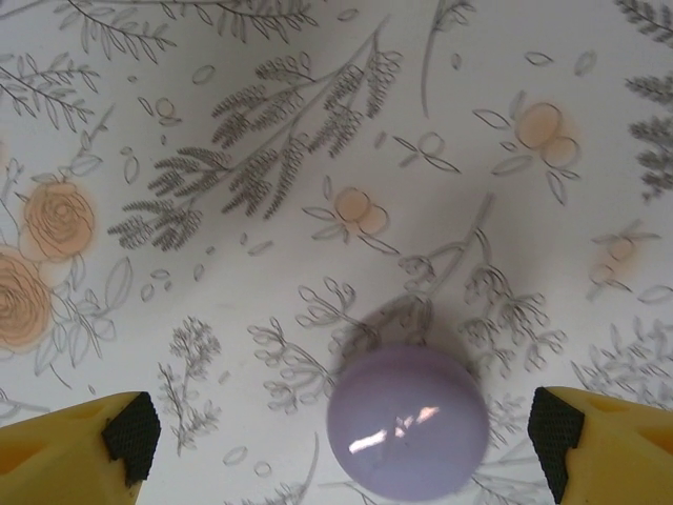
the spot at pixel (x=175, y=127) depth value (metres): 0.131
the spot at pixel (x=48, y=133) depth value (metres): 0.137
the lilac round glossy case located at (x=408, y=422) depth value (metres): 0.118
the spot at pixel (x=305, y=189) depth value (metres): 0.128
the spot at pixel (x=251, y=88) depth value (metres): 0.125
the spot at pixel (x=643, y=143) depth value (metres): 0.112
